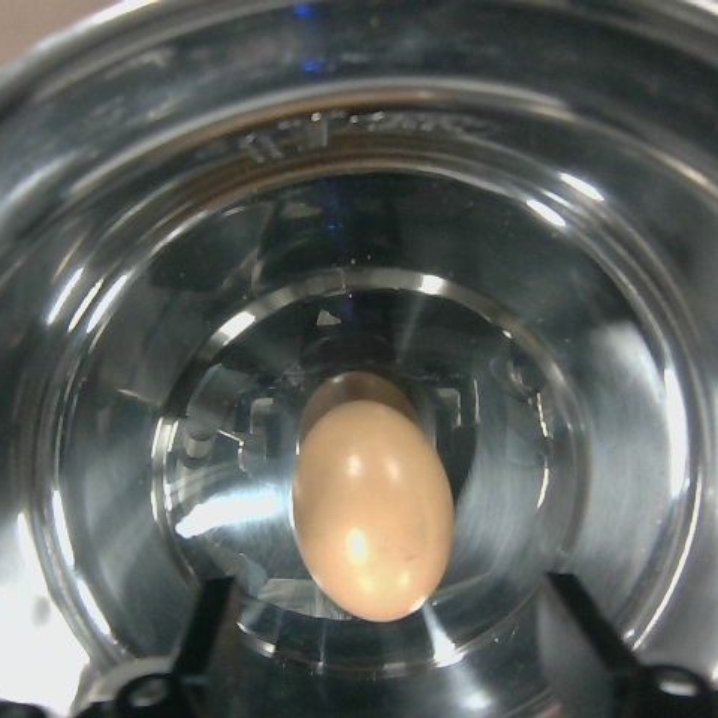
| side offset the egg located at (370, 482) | left 0.004m |
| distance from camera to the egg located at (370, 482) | 0.155m |
